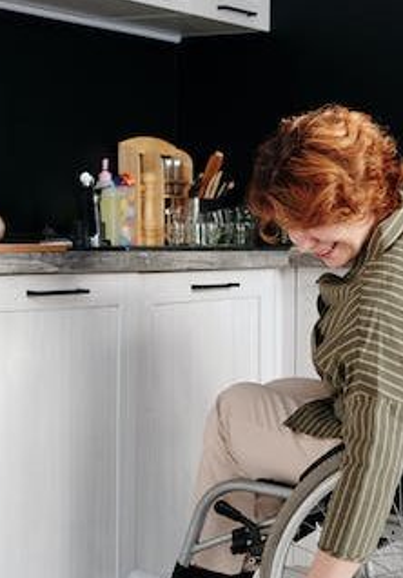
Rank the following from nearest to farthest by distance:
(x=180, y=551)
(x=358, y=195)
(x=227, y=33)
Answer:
1. (x=358, y=195)
2. (x=180, y=551)
3. (x=227, y=33)

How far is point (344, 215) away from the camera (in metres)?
2.71

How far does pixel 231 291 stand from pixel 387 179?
107cm

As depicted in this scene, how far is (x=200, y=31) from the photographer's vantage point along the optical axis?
477 cm

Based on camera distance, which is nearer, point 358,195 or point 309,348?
point 358,195

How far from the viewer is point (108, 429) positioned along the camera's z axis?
3.33 meters

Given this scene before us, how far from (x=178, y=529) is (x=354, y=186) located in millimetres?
1149

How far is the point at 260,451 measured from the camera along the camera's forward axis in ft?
9.65

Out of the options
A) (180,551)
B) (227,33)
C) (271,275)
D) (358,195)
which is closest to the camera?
(358,195)

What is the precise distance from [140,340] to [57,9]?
125 centimetres

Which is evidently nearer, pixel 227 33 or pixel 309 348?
pixel 309 348

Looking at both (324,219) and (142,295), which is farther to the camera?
(142,295)

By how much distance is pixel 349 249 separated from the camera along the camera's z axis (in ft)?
9.04

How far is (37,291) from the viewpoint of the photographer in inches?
122

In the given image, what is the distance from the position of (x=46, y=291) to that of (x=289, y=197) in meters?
0.61

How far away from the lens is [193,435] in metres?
3.61

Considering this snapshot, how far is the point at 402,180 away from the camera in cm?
281

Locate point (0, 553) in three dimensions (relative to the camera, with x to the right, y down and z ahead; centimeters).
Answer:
(-37, 49, 304)

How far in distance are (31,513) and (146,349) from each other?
1.58 ft

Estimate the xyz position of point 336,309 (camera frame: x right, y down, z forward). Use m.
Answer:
(0.22, 0.03, 2.73)

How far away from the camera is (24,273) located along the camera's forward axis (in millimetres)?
3059

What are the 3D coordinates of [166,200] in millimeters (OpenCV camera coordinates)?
(-93, -232, 4369)

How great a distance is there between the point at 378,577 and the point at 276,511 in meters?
0.37
